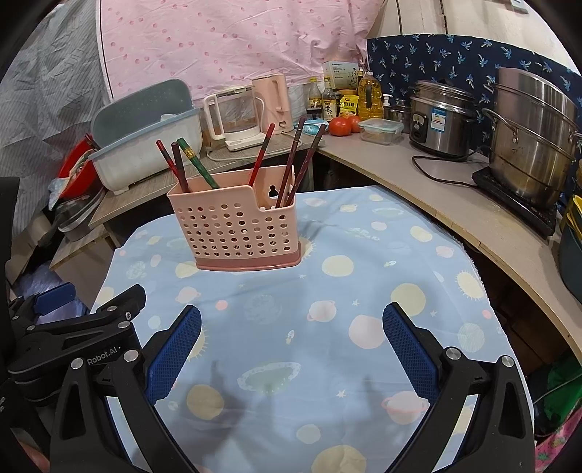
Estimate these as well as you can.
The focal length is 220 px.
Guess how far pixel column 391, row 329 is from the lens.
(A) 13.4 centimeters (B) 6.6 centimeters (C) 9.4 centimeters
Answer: (C) 9.4 centimeters
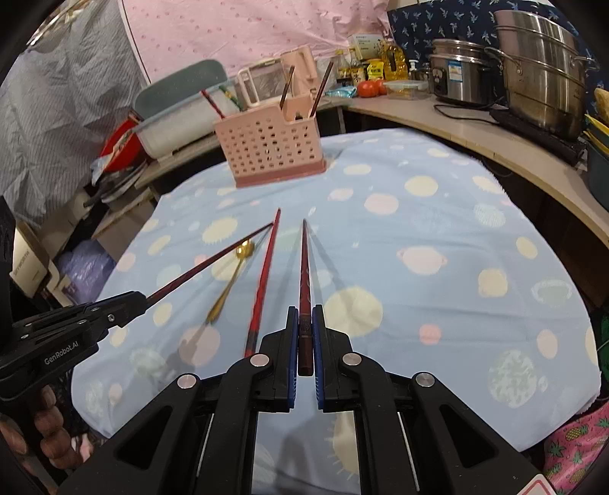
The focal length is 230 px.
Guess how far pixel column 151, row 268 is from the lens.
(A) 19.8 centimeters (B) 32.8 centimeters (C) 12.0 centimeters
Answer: (B) 32.8 centimeters
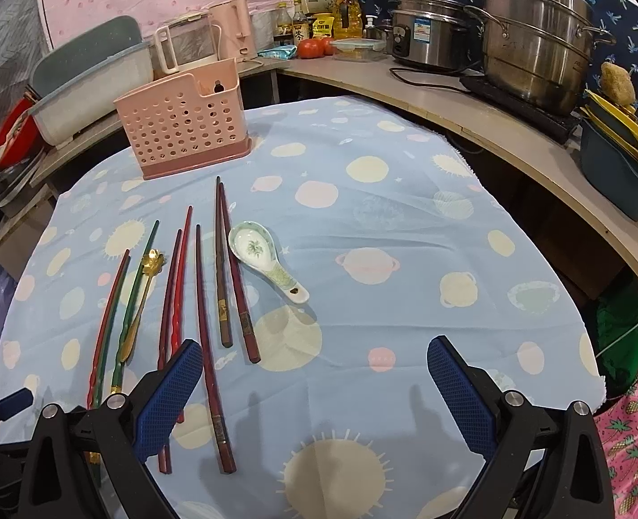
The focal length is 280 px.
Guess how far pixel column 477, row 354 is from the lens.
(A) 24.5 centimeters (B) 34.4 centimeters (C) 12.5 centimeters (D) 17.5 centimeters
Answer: (D) 17.5 centimeters
